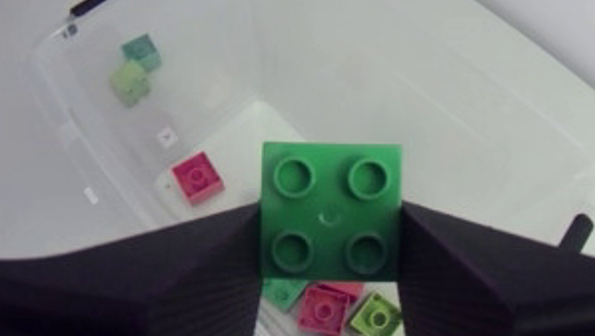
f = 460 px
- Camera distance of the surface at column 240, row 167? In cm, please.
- Approximately 39 cm
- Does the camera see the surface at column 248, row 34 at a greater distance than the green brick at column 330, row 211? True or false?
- True
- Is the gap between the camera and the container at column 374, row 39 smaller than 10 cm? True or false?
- False
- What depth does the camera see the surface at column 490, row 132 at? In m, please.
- Approximately 0.24 m
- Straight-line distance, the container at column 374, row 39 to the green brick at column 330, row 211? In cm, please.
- Approximately 19 cm
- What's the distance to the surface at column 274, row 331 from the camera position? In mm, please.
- Approximately 331 mm
